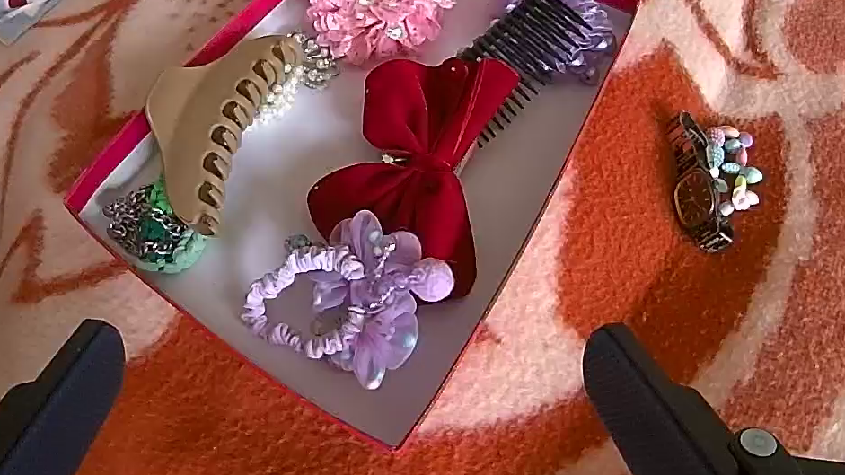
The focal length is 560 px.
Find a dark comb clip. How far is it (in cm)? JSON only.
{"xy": [541, 37], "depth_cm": 28.3}
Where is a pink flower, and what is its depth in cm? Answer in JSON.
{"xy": [375, 1], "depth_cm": 31.9}
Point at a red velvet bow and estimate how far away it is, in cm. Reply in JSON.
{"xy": [426, 114], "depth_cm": 26.9}
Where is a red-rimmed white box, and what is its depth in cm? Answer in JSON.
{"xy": [510, 179], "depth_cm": 26.7}
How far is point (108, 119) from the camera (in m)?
0.332
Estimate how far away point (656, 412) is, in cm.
7.4
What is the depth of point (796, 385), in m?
0.172
